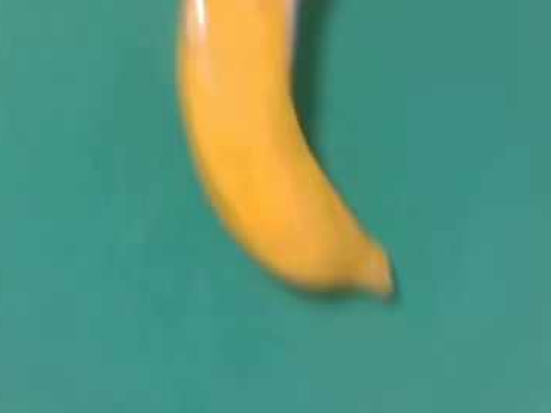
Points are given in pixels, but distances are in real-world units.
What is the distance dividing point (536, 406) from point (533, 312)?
3.0 cm

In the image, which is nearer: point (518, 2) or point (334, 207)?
point (334, 207)

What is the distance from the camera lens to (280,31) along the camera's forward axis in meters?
0.25

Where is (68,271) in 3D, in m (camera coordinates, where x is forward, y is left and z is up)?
(0.277, 0.062, -0.020)

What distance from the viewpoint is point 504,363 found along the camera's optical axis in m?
0.30

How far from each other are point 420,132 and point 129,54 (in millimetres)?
94

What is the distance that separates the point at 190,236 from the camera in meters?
0.28

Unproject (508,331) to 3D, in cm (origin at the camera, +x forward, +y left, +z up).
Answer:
(30.3, -7.3, -3.9)

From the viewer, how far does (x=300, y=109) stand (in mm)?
288

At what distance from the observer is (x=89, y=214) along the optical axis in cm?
27.8

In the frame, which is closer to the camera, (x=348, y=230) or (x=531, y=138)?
(x=348, y=230)

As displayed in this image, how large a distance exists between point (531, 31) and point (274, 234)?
113 millimetres

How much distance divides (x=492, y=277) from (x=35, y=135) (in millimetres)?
148

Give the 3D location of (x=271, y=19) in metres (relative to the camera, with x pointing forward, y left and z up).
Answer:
(0.251, 0.001, 0.051)

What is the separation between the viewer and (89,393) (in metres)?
0.28

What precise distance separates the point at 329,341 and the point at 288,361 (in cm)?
1.4

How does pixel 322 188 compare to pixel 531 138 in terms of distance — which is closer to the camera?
pixel 322 188

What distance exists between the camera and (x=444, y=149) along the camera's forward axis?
0.974 feet

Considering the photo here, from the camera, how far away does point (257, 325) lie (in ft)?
0.94

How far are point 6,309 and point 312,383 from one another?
3.77 inches

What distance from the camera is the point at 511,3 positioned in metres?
0.30
